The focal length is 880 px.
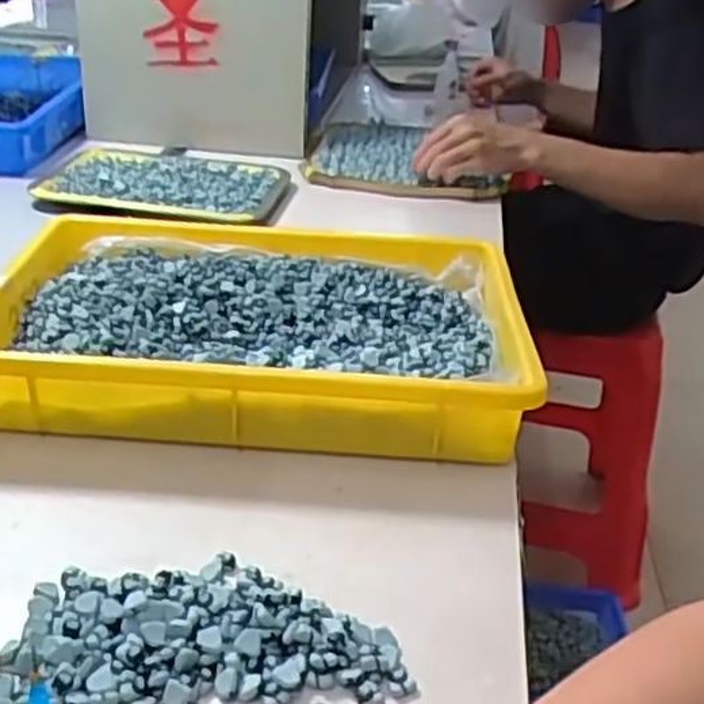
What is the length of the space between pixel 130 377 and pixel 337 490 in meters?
0.141

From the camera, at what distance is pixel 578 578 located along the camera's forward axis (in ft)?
5.074

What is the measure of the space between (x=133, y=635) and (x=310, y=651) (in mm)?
80

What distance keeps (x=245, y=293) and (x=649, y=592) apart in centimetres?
126.0

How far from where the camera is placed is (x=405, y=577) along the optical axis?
1.525 feet

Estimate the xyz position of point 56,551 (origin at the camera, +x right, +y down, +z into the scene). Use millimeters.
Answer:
(-155, 104, 458)

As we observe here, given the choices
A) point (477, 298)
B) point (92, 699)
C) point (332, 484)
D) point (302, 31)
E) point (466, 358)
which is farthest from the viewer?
point (302, 31)

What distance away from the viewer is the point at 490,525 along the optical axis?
1.661ft

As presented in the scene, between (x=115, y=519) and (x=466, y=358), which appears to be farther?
(x=466, y=358)

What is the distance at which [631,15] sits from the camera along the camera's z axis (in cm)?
123.4

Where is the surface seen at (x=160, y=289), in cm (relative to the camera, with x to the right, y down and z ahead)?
(-14.5, -4.8, 66.1)

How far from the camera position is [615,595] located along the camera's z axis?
1.551 m

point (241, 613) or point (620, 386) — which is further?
point (620, 386)

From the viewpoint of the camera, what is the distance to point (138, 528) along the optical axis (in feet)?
1.578

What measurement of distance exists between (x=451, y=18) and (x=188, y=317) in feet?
4.756

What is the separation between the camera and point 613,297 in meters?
1.327

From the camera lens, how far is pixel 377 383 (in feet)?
1.704

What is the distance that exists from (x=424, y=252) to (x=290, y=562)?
0.340 meters

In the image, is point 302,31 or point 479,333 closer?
point 479,333

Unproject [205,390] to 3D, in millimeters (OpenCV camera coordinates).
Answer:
(-88, 23, 526)

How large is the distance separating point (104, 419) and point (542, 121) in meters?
1.238

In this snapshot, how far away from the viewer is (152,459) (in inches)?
21.55

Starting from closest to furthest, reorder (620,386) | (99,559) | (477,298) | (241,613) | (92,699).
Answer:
(92,699) → (241,613) → (99,559) → (477,298) → (620,386)
